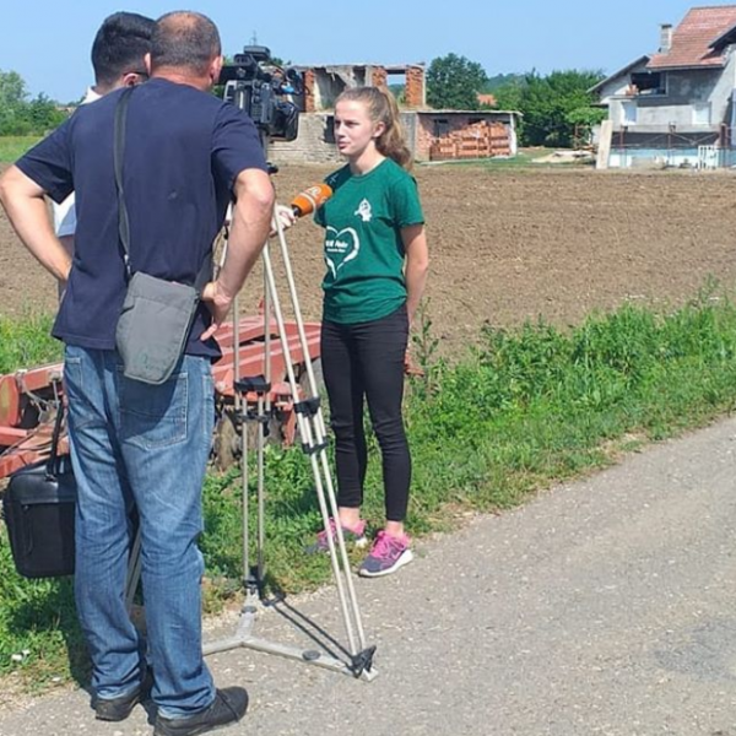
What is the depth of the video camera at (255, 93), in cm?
444.9
